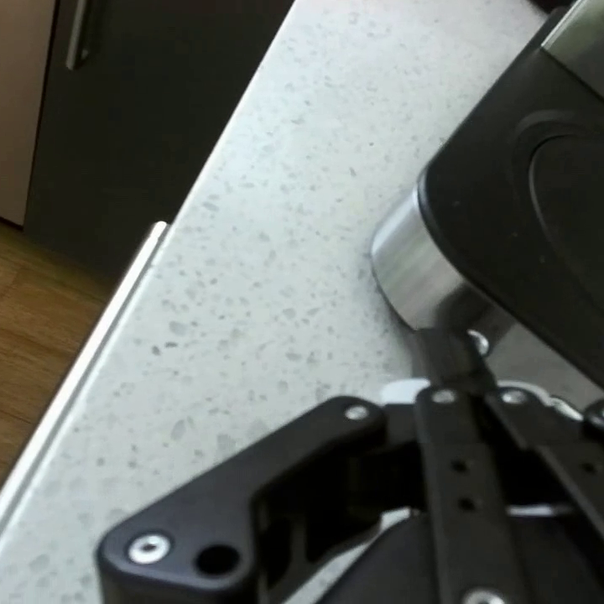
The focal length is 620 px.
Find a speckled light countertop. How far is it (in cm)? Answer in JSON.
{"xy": [257, 276], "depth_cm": 17.4}
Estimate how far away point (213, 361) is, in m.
0.152
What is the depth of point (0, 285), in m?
1.089
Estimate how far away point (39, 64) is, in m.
0.821
